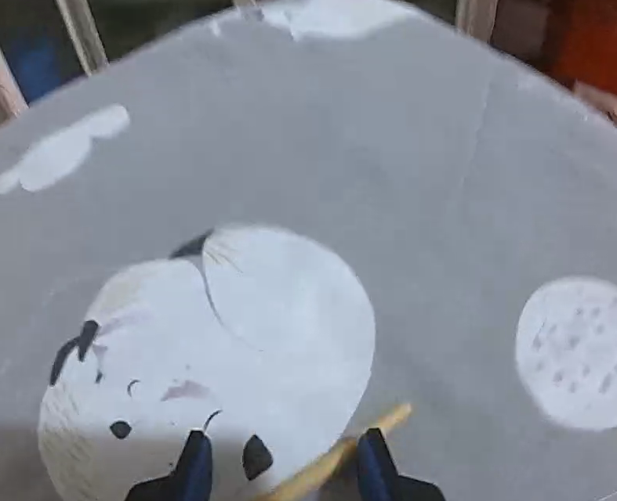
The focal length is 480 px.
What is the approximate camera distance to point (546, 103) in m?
0.225

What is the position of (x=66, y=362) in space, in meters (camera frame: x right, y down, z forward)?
(-0.081, 0.036, 0.145)

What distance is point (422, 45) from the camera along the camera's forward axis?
25.7cm

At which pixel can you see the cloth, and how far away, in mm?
(438, 154), 200 mm

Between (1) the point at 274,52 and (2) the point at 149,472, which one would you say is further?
(1) the point at 274,52

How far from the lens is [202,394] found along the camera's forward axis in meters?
0.138

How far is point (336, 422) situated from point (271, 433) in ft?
0.063

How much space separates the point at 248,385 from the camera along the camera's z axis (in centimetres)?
14.0

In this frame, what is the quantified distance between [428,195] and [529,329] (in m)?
0.065

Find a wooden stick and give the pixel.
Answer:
(344, 455)

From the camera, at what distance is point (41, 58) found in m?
1.108

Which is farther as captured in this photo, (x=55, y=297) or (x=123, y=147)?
(x=123, y=147)

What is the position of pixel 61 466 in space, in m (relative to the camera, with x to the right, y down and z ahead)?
(-0.076, 0.065, 0.123)

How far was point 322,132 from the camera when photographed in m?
0.208

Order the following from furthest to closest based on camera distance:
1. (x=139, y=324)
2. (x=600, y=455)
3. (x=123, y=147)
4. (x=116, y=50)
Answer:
1. (x=116, y=50)
2. (x=123, y=147)
3. (x=139, y=324)
4. (x=600, y=455)

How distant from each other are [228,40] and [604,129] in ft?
0.691

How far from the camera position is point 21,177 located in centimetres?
19.8

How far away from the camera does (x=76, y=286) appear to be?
163mm

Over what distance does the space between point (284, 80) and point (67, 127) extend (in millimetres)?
112
